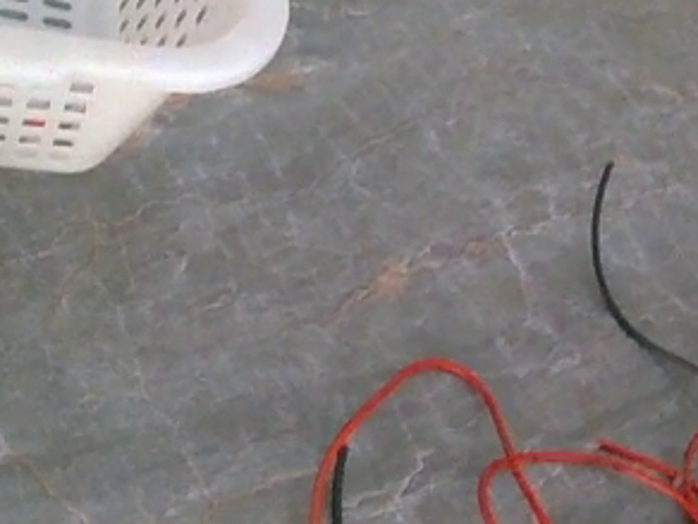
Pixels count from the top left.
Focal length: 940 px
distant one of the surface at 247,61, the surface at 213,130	The surface at 213,130
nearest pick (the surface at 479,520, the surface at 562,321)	The surface at 479,520
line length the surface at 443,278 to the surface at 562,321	0.06 metres
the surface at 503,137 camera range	0.43 metres
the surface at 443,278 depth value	0.38 metres
